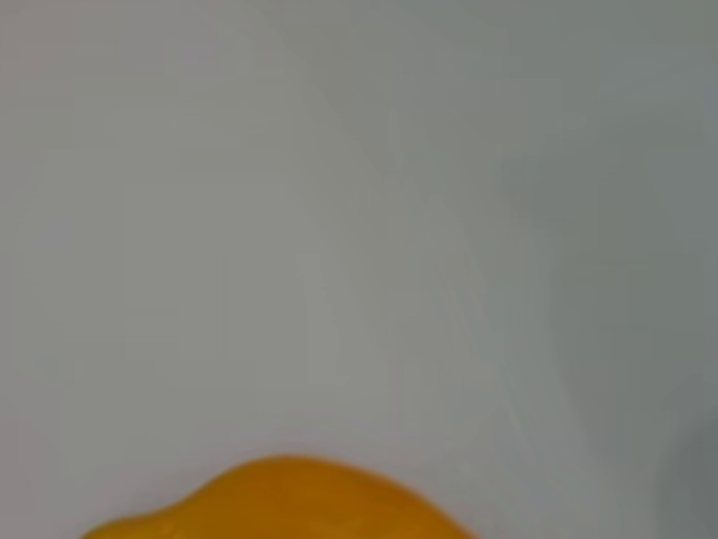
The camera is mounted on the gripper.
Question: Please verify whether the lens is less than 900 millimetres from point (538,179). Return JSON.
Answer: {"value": true}

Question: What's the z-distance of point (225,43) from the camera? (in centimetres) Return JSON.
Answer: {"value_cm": 42.5}

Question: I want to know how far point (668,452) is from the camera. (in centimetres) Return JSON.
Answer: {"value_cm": 30.8}

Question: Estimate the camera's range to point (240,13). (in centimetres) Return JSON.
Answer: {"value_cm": 44.1}

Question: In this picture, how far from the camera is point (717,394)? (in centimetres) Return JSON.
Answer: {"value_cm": 32.5}

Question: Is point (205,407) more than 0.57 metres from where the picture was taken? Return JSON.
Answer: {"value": false}

